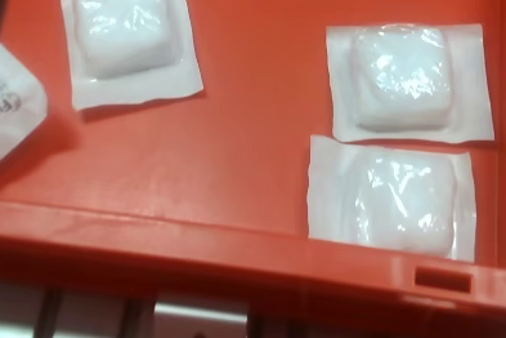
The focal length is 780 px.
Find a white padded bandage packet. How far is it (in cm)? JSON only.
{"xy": [406, 81], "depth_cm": 40.4}
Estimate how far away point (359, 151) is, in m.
0.398
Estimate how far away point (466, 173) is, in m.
0.396
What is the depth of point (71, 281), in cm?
36.9
